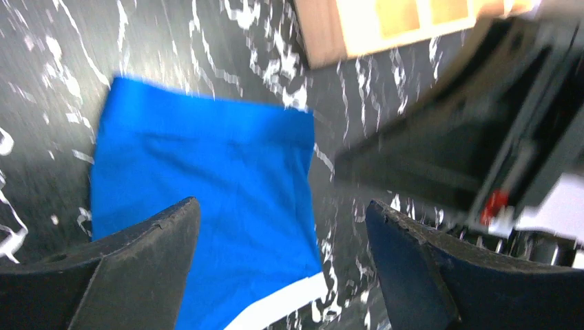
Operator: Which one is more in the foreground, the surface at [480, 236] or the surface at [501, 43]?
Robot: The surface at [501, 43] is nearer.
Operator: Which one is more in the foreground, the surface at [436, 150] or the surface at [359, 183]?
Robot: The surface at [436, 150] is nearer.
Operator: Which one is more in the foreground, the surface at [551, 104] or the surface at [35, 234]?
Robot: The surface at [551, 104] is nearer.
Operator: In this picture, how far from the camera is the surface at [432, 72] (cm)? A rough figure will do.
Robot: Its depth is about 41 cm.
Operator: Please give distance of the surface at [359, 183] from the surface at [436, 150]. [cm] A rough figure will do.
Robot: Close to 5 cm.
Operator: Find the distance between the surface at [501, 43] and the surface at [35, 234]. [cm] A rough figure will do.
Robot: approx 27 cm
